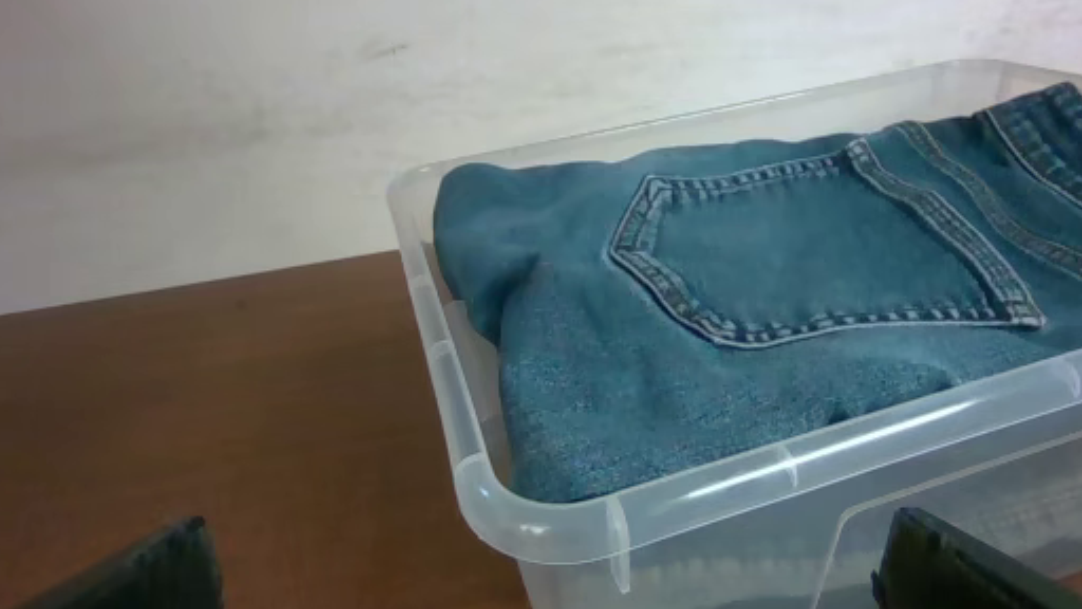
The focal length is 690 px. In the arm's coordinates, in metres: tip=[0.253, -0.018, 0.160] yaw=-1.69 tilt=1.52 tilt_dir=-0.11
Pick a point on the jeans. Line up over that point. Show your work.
Jeans: at (787, 286)
Where the gripper would land: below the image
Offset right in the image ≈ 0.090 m
Offset up in the image ≈ 0.185 m
Image right, in the arm's axes = (cos(yaw), sin(yaw)) = (cos(-1.69), sin(-1.69)) = (-0.119, -0.993)
Image up, in the arm's axes = (-sin(yaw), cos(yaw)) = (0.993, -0.119)
Move = offset right * image right + offset up * image up = 0.090 * (-0.119, -0.993) + 0.185 * (0.993, -0.119) = (0.173, -0.111) m
Goal = tip + move = (0.253, -0.018) + (0.173, -0.111) = (0.426, -0.129) m
Distance to move = sqrt(0.173^2 + (-0.111)^2) = 0.206 m
Lined up before moving (within 0.02 m)? 0.206 >= 0.02, so no
